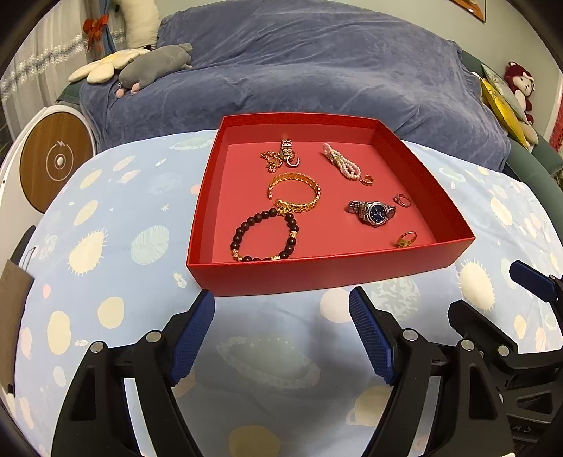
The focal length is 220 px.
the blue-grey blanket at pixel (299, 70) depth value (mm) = 685
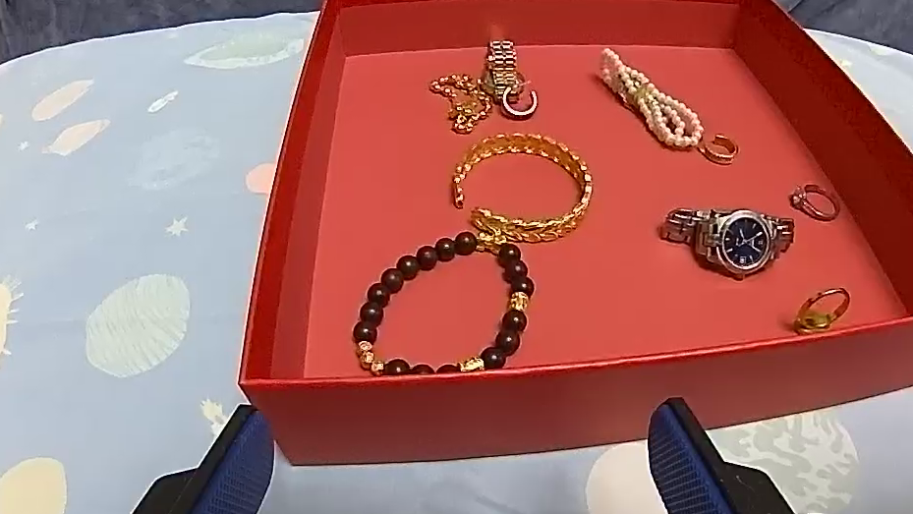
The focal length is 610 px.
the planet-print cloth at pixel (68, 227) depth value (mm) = 244
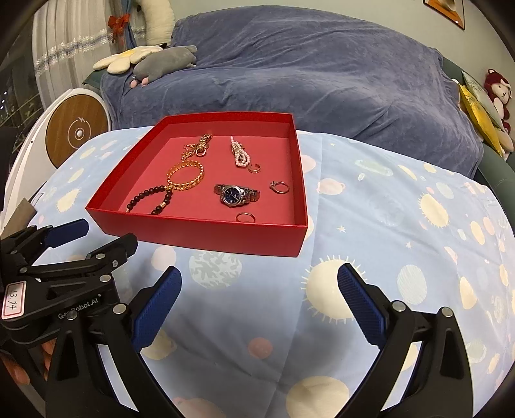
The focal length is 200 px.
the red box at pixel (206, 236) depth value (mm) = 170
